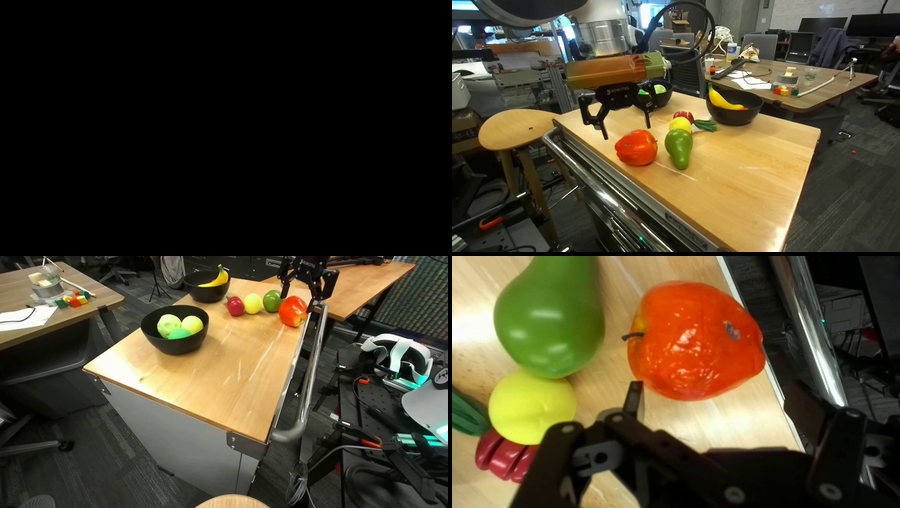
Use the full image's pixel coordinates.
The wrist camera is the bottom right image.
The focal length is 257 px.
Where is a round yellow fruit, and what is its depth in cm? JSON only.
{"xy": [532, 407], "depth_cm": 18.9}
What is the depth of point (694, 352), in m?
0.138
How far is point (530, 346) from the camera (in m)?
0.153
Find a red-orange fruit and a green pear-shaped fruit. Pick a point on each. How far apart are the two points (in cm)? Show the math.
Red-orange fruit: at (694, 340), depth: about 13.7 cm
Green pear-shaped fruit: at (549, 323), depth: about 14.9 cm
Gap in the image plane: about 8.4 cm
Depth gap = 14.9 - 13.7 = 1.2 cm
Distance = sqrt(gap in the image plane^2 + depth gap^2) = sqrt(8.4^2 + 1.2^2) = 8.5 cm
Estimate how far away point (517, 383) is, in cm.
18.9
